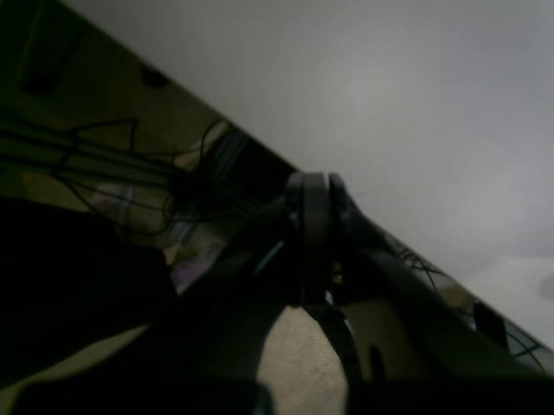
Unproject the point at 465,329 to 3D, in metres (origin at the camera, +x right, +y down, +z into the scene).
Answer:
(0.036, 0.023, 0.055)

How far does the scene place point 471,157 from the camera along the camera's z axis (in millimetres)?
168

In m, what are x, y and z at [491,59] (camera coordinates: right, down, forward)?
(0.125, -0.087, 0.169)

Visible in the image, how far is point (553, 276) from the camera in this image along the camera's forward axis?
0.154 meters

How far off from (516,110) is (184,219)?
3.009ft

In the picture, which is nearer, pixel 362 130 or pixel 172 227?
pixel 362 130

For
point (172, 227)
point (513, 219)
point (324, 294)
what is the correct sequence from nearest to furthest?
point (324, 294), point (513, 219), point (172, 227)

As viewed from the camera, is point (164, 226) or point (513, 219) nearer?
point (513, 219)

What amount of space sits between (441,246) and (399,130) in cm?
7.2

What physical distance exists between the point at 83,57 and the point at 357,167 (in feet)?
3.983

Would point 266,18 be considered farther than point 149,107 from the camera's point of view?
No

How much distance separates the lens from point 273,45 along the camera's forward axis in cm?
20.0

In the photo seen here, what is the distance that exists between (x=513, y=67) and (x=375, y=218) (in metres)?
0.118

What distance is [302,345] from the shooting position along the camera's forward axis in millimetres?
966

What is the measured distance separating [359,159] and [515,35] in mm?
116

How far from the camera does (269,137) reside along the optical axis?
196mm

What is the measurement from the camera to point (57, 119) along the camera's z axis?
3.611ft

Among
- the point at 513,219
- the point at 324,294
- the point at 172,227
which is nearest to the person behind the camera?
the point at 324,294

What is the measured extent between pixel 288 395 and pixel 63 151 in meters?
0.890

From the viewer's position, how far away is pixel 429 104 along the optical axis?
17.6 centimetres

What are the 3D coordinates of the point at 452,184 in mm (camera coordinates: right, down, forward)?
(100, -13, 169)

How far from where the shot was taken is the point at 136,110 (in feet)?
3.391

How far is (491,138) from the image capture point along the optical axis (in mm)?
166
